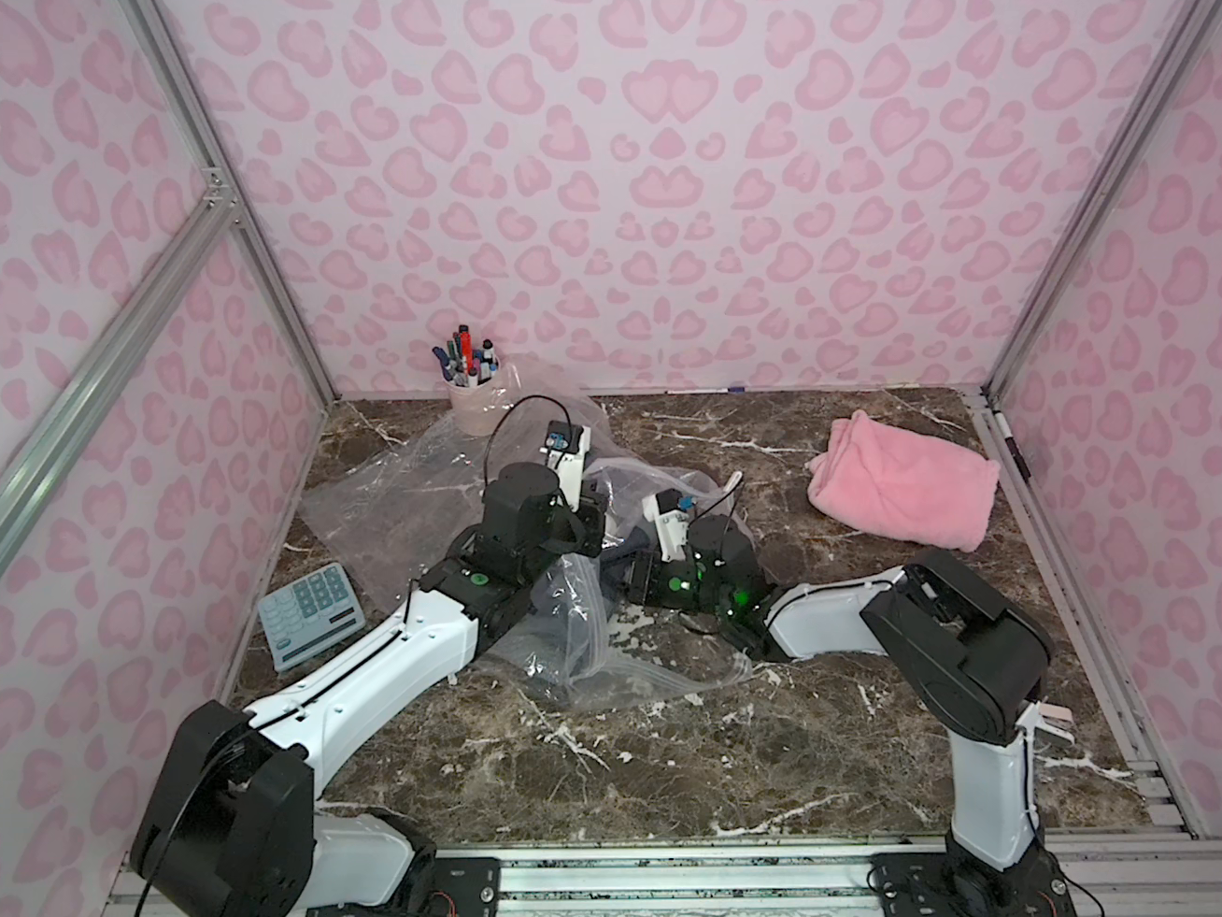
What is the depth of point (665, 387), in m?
1.26
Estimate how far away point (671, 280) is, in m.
1.10
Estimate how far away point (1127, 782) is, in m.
0.82
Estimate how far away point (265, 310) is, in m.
1.09
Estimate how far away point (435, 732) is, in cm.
86.8
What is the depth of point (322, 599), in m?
0.96
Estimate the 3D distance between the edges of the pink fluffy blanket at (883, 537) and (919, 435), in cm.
19.0
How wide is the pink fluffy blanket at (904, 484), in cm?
25.4
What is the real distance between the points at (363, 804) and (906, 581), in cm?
66.1
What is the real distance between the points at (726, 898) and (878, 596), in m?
0.43
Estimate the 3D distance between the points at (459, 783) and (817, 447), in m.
0.73
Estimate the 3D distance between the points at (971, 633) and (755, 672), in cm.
40.6
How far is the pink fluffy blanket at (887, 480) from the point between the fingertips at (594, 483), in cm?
48.7
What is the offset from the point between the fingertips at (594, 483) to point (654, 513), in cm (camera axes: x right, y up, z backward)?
7.3, -3.9, -3.8
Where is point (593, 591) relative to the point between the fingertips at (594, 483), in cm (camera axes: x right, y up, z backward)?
0.1, -12.0, 4.5
